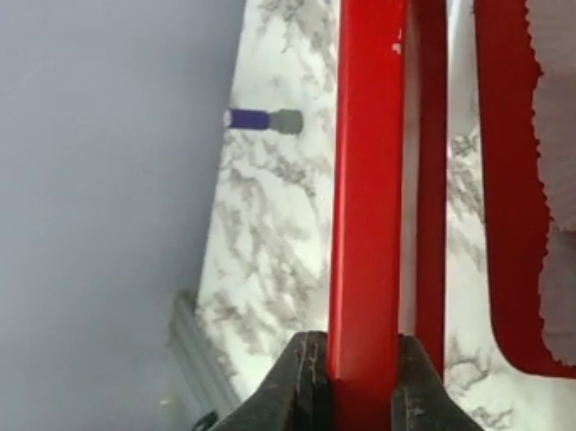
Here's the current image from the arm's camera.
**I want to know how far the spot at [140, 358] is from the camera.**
83.0 centimetres, roughly.

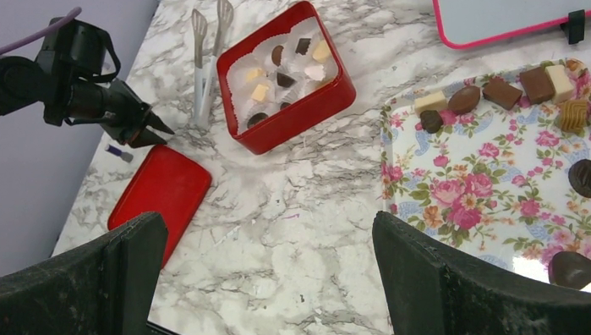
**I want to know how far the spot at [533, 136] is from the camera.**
39.1 centimetres, roughly.

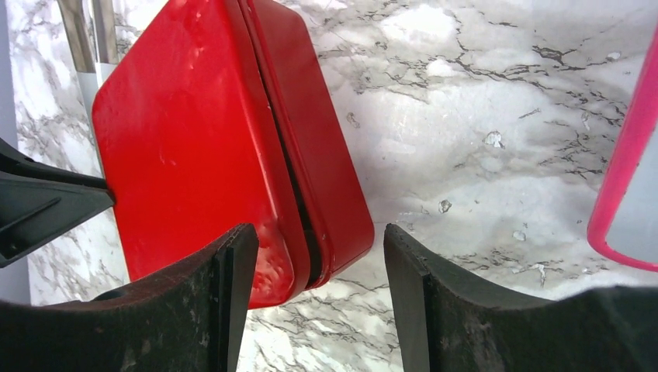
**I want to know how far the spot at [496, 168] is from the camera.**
18.0 centimetres, roughly.

